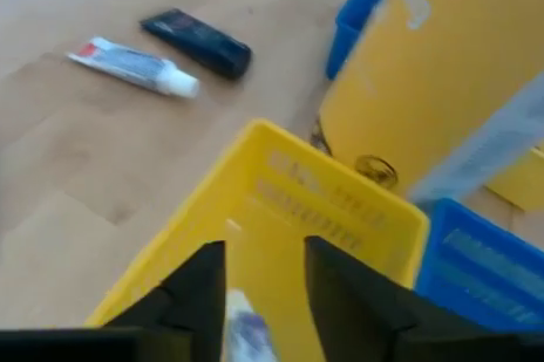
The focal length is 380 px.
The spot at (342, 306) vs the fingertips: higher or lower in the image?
Lower
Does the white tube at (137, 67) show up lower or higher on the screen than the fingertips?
Higher
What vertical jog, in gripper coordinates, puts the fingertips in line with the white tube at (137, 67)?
Up: 4.0 centimeters
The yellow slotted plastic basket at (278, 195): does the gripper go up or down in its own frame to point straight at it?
Down
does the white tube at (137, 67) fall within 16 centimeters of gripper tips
No
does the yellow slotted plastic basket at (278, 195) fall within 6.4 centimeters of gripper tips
No
